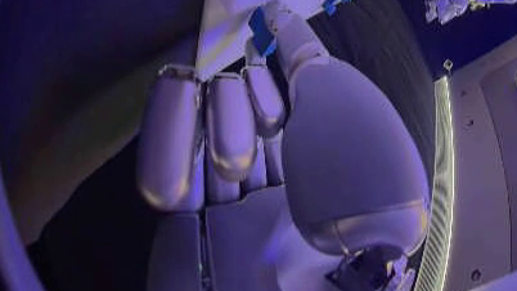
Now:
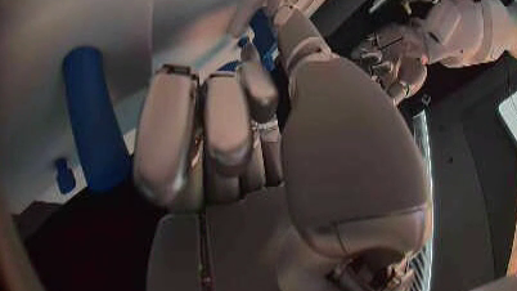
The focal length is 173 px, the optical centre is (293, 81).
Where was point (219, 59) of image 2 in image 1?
out of view
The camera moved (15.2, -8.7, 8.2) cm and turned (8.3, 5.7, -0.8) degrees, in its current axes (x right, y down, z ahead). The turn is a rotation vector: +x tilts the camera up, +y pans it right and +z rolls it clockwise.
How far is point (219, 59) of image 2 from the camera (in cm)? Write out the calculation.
Match in image 1: out of view, so can't triangulate
Estimated depth ≈ 16.5 cm
